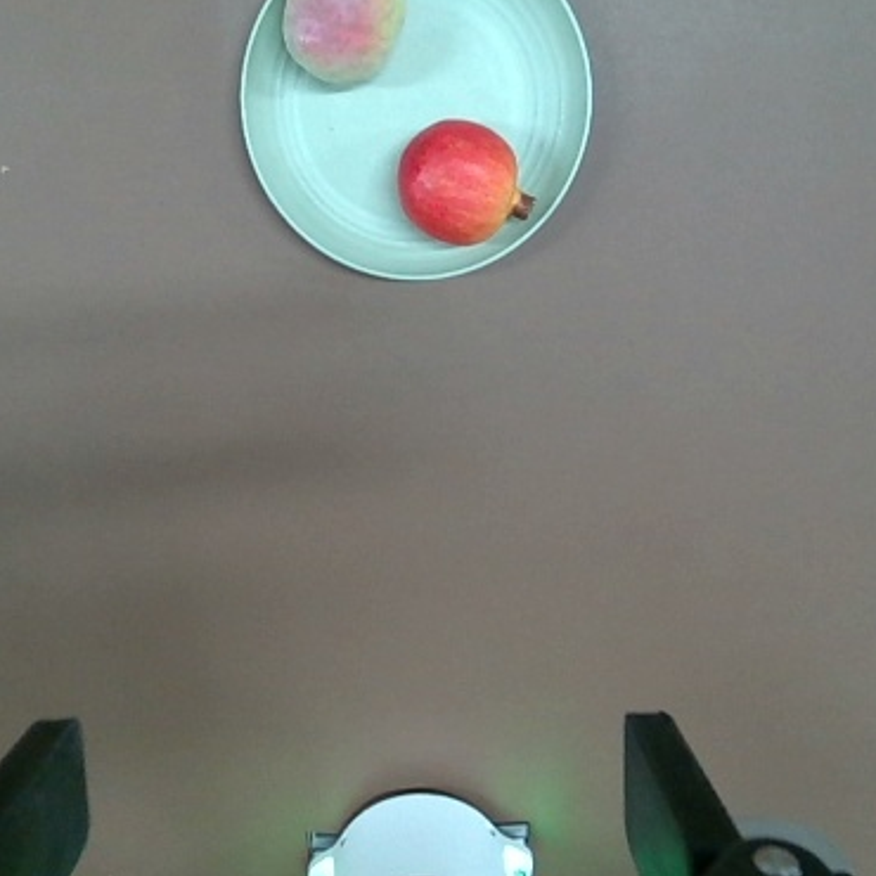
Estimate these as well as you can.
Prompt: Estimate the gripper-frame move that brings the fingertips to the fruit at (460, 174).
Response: right by 4.2 centimeters, then up by 14.7 centimeters, then forward by 40.2 centimeters

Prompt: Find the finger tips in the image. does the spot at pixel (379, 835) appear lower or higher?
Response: lower

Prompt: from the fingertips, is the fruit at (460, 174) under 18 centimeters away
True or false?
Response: false

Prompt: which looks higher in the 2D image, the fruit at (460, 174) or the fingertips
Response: the fruit at (460, 174)

